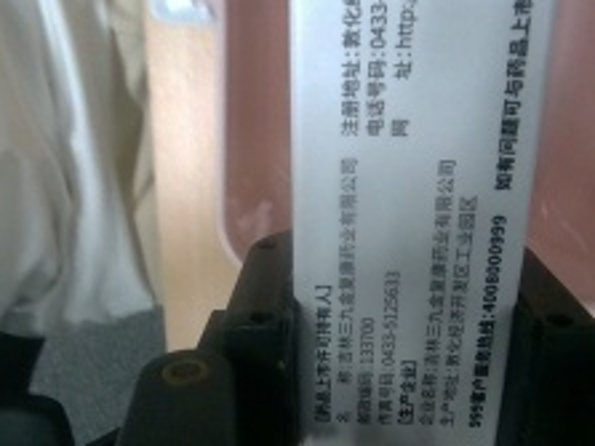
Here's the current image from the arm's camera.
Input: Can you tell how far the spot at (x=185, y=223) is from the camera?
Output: From the lens, the spot at (x=185, y=223) is about 34.0 cm away.
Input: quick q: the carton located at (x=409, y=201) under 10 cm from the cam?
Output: Yes.
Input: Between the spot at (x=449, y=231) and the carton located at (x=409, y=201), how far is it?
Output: The estimated distance from the spot at (x=449, y=231) to the carton located at (x=409, y=201) is 0.7 cm.
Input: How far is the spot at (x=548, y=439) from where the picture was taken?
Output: The camera is separated from the spot at (x=548, y=439) by 7.7 cm.
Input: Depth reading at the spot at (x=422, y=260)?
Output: The scene depth at the spot at (x=422, y=260) is 7.6 cm.
